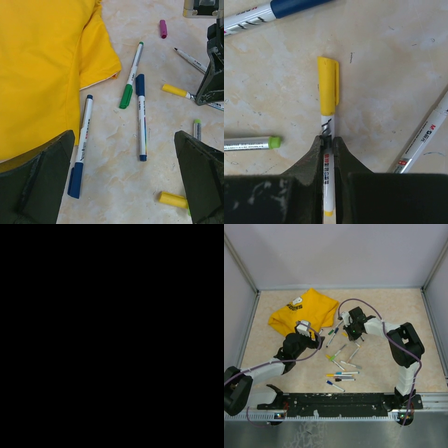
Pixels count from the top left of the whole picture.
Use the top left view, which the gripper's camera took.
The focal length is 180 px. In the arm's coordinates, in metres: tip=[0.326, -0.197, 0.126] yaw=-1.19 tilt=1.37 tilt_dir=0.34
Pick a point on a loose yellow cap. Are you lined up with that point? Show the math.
Loose yellow cap: at (173, 199)
Going straight down, the gripper lands at: (113, 164)
Error right in the image ≈ 0.078 m
Error up in the image ≈ -0.043 m
Image right, in the arm's axes = (cos(yaw), sin(yaw)) = (cos(-1.19), sin(-1.19)) = (0.372, -0.928)
Image up, in the arm's axes = (-sin(yaw), cos(yaw)) = (0.928, 0.372)
Move = error right · image right + error up · image up = 0.078 · (0.372, -0.928) + (-0.043) · (0.928, 0.372) = (-0.011, -0.088) m
Target = tip + move = (0.326, -0.197) + (-0.011, -0.088) = (0.315, -0.285) m
Length of the move = √((-0.011)² + (-0.088)²) = 0.089 m
Lined up (within 0.02 m)? 0.089 ≥ 0.02, so no
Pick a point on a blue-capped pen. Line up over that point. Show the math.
Blue-capped pen: at (79, 154)
Going straight down, the gripper lands at: (113, 164)
Error right in the image ≈ -0.045 m
Error up in the image ≈ 0.009 m
Image right, in the arm's axes = (cos(yaw), sin(yaw)) = (cos(-1.19), sin(-1.19)) = (0.372, -0.928)
Image up, in the arm's axes = (-sin(yaw), cos(yaw)) = (0.928, 0.372)
Move = error right · image right + error up · image up = -0.045 · (0.372, -0.928) + 0.009 · (0.928, 0.372) = (-0.008, 0.045) m
Target = tip + move = (0.326, -0.197) + (-0.008, 0.045) = (0.318, -0.152) m
Length of the move = √((-0.008)² + 0.045²) = 0.046 m
Lined up to begin with (within 0.02 m)? 0.046 ≥ 0.02, so no
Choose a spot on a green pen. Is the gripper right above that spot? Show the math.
Green pen: at (130, 77)
Going straight down, the gripper lands at: (113, 164)
Error right in the image ≈ 0.023 m
Error up in the image ≈ 0.137 m
Image right, in the arm's axes = (cos(yaw), sin(yaw)) = (cos(-1.19), sin(-1.19)) = (0.372, -0.928)
Image up, in the arm's axes = (-sin(yaw), cos(yaw)) = (0.928, 0.372)
Move = error right · image right + error up · image up = 0.023 · (0.372, -0.928) + 0.137 · (0.928, 0.372) = (0.136, 0.030) m
Target = tip + move = (0.326, -0.197) + (0.136, 0.030) = (0.462, -0.167) m
Length of the move = √(0.136² + 0.030²) = 0.139 m
Lined up (within 0.02 m)? 0.139 ≥ 0.02, so no
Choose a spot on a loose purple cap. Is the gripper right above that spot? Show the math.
Loose purple cap: at (163, 28)
Going straight down, the gripper lands at: (113, 164)
Error right in the image ≈ 0.091 m
Error up in the image ≈ 0.264 m
Image right, in the arm's axes = (cos(yaw), sin(yaw)) = (cos(-1.19), sin(-1.19)) = (0.372, -0.928)
Image up, in the arm's axes = (-sin(yaw), cos(yaw)) = (0.928, 0.372)
Move = error right · image right + error up · image up = 0.091 · (0.372, -0.928) + 0.264 · (0.928, 0.372) = (0.279, 0.014) m
Target = tip + move = (0.326, -0.197) + (0.279, 0.014) = (0.605, -0.183) m
Length of the move = √(0.279² + 0.014²) = 0.279 m
Lined up (within 0.02 m)? 0.279 ≥ 0.02, so no
